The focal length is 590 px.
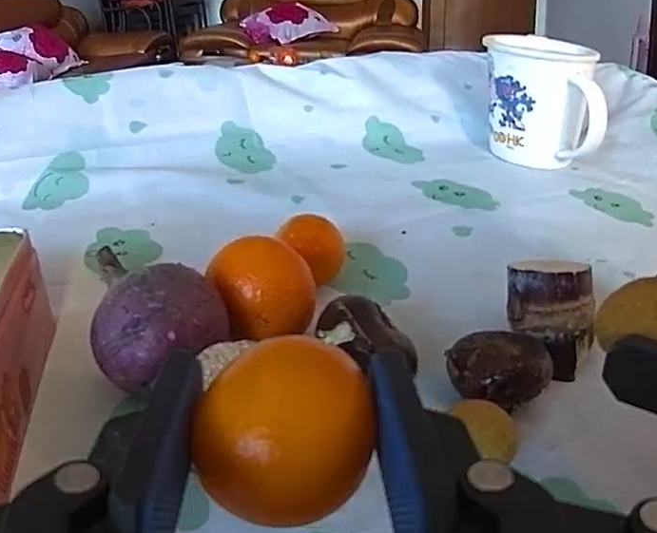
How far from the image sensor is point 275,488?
9.6 cm

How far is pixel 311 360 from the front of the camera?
0.109 metres

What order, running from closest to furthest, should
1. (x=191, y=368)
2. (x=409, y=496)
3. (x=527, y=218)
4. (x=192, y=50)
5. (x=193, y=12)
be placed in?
(x=409, y=496)
(x=191, y=368)
(x=527, y=218)
(x=192, y=50)
(x=193, y=12)

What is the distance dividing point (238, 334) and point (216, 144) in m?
0.255

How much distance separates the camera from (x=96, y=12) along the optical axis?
3912 mm

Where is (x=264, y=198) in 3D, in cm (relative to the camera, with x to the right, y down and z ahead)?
(-4.1, -4.4, 36.8)

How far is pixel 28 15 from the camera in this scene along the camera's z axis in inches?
112.33

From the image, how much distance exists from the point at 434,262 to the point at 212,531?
0.187 m

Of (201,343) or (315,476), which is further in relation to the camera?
(201,343)

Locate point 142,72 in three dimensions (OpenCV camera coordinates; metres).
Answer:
(-0.154, -0.160, 0.447)

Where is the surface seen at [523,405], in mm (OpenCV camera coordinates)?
(74, 53, 209)

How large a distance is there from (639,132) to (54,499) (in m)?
0.521

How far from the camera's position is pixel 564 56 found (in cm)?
38.7

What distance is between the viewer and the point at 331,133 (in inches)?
18.45

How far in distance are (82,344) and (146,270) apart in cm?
6.3

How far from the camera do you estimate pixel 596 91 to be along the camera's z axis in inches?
15.18

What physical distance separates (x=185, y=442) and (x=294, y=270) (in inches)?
5.25

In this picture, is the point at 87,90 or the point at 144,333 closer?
the point at 144,333

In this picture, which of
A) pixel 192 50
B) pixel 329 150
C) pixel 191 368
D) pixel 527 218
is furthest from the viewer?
pixel 192 50

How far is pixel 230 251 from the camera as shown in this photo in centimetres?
22.7

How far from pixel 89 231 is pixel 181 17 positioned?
13.021ft

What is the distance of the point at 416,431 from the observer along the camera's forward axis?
9.2 centimetres

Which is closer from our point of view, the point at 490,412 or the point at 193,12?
the point at 490,412
